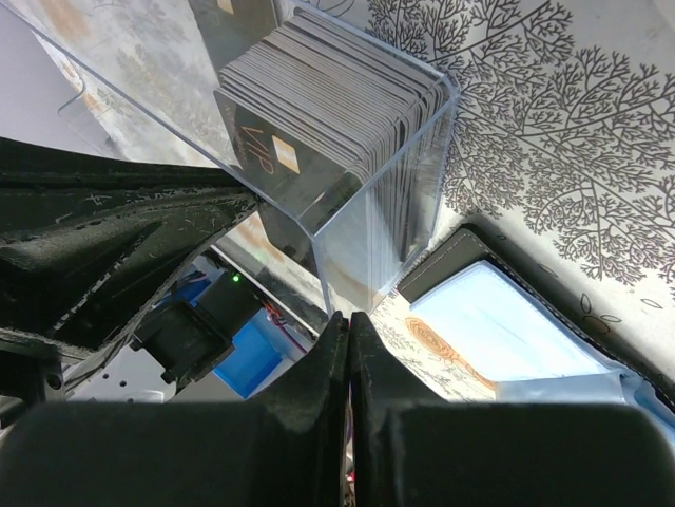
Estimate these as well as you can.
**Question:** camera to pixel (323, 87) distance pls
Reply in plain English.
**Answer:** Relative to the camera, pixel (323, 87) sits at a depth of 0.125 meters.

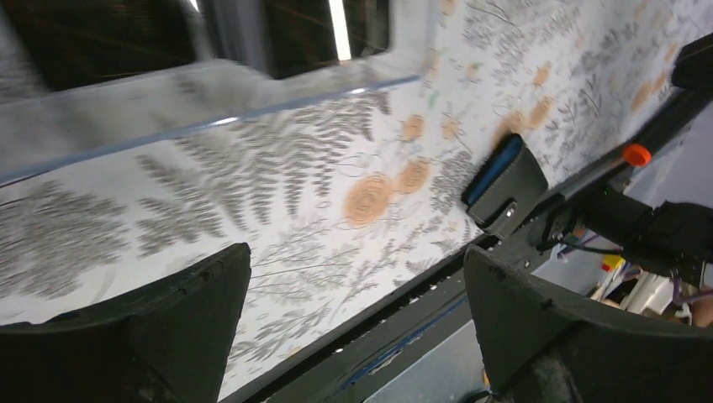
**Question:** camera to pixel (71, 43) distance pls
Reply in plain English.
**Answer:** Relative to the camera, pixel (71, 43) sits at a depth of 0.122 meters.

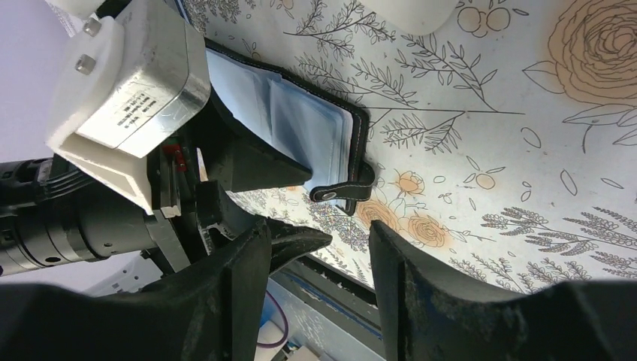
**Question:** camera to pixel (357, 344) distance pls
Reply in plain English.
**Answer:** Relative to the camera, pixel (357, 344) sits at a depth of 0.463 meters.

